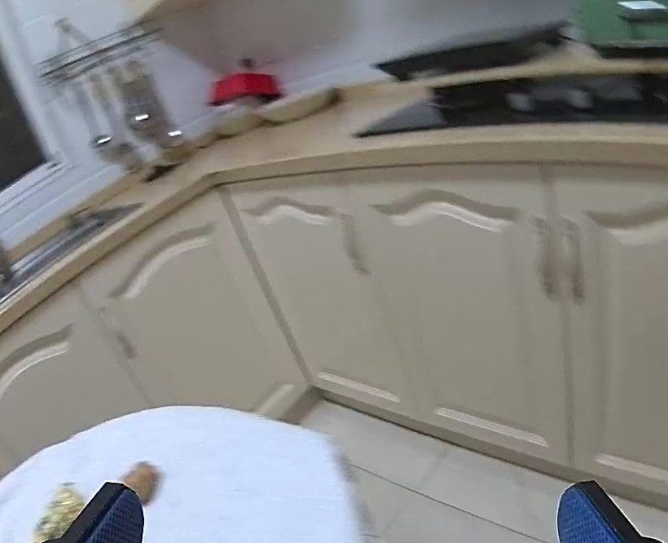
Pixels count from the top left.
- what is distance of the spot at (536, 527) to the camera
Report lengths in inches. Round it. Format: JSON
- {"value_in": 36}
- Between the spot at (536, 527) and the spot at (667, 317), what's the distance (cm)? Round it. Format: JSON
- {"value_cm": 58}
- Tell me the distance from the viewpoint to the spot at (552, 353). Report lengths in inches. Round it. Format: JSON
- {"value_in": 32}
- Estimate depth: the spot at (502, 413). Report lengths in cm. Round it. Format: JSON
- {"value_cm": 100}
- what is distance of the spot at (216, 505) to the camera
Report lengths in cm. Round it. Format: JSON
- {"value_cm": 36}
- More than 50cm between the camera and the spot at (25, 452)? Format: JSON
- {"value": true}
